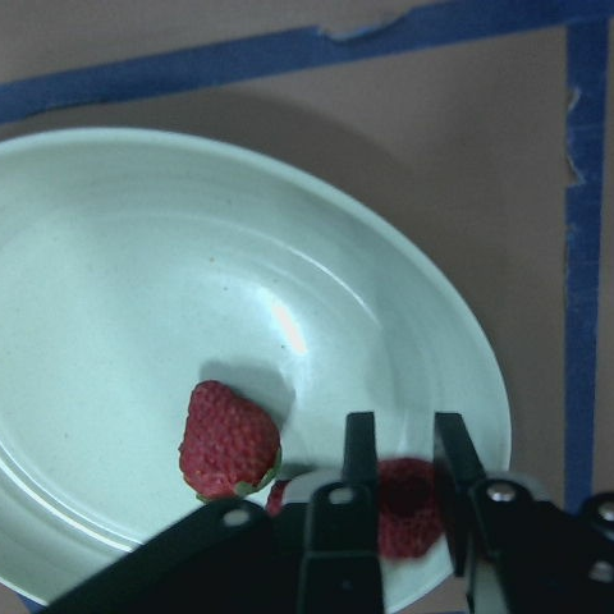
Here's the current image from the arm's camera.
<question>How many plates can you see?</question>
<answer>There is one plate.</answer>
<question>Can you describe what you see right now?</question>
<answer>I see a pale, shallow dish with red strawberries in it, my dark gripper fingers reaching over one of them, and blue tape on the brown surface around the dish.</answer>
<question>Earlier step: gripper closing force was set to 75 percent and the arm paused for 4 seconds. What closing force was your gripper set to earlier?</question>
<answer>75 percent</answer>
<question>the move, not forward, that aims the claw at the plate at (97, 280)? In mm, please. Reply in plain English.</question>
<answer>The move is 91mm left and 41mm up.</answer>
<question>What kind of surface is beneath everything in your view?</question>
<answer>It is a plain brown surface marked with strips of blue tape.</answer>
